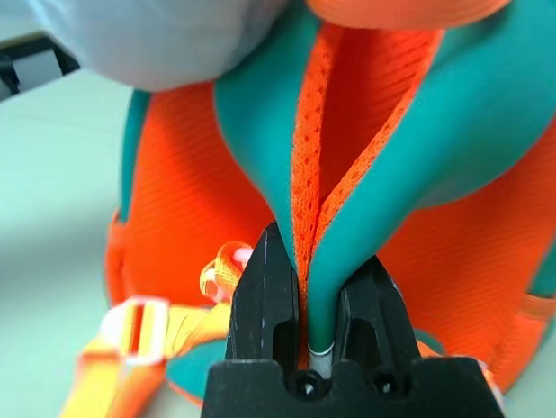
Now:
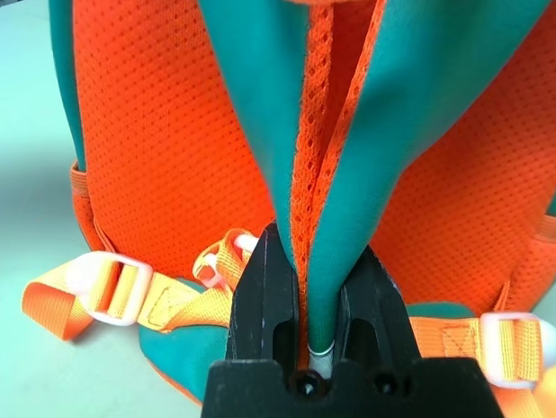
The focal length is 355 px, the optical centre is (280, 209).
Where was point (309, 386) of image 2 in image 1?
on the gripper
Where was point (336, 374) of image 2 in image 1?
on the gripper
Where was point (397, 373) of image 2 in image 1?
on the gripper
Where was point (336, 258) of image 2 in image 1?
moved
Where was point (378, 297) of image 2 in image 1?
on the gripper
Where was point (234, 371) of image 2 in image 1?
on the gripper
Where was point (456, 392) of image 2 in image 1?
on the gripper
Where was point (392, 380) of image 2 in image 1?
on the gripper
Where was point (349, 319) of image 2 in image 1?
on the gripper
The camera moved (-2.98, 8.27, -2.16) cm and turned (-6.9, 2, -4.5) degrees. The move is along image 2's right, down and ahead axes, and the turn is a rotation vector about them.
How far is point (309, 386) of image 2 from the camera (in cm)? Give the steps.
In image 1: it moves with the camera, so can't triangulate
Depth ≈ 6.5 cm
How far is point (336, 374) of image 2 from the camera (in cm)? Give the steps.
In image 1: it moves with the camera, so can't triangulate
Depth ≈ 6.3 cm
